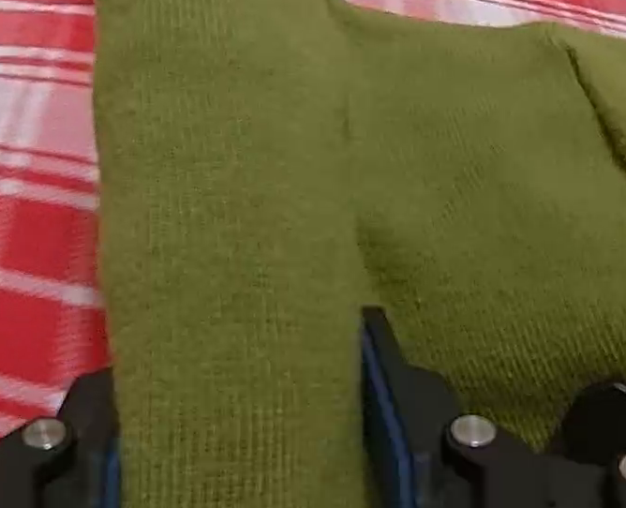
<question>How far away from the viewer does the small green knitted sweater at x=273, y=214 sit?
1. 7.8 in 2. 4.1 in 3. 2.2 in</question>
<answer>2</answer>
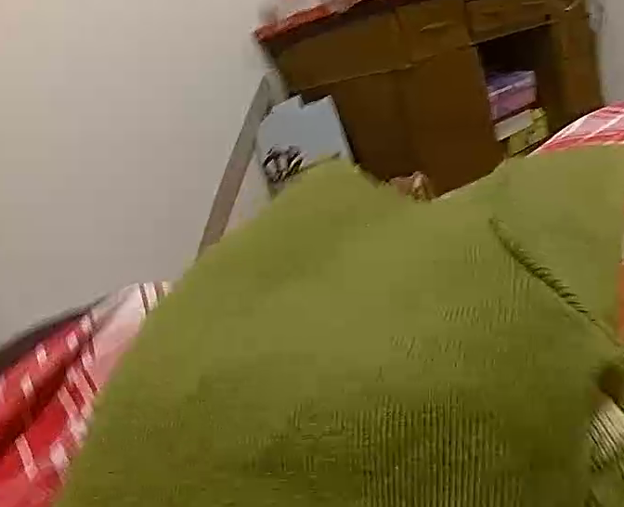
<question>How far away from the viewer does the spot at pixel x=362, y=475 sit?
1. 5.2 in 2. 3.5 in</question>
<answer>1</answer>
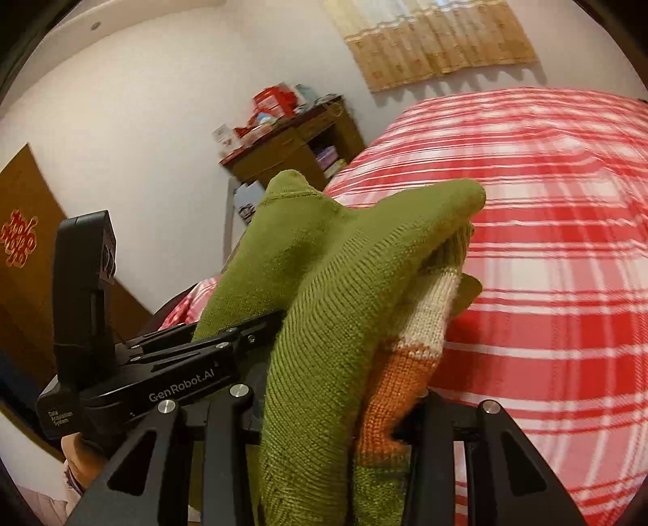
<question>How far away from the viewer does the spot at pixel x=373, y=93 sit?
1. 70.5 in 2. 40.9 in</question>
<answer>1</answer>
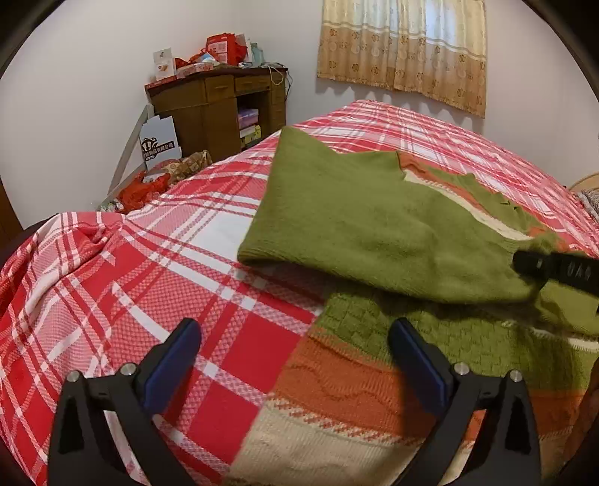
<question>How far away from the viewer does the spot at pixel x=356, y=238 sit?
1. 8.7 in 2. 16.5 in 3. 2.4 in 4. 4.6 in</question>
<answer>4</answer>
